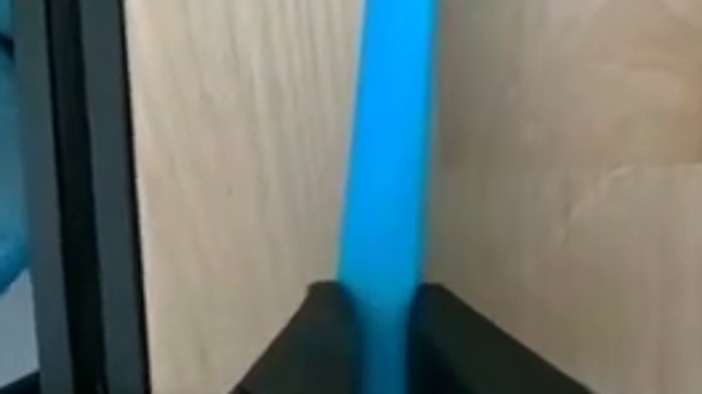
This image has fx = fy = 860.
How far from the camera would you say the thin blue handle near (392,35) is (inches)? 4 in
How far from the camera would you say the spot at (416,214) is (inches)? 4 in
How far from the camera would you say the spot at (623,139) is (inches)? 4 in
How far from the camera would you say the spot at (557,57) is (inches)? 4 in
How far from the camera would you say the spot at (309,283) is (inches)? 4 in
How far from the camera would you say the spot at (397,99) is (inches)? 4 in
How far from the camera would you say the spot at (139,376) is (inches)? 4 in
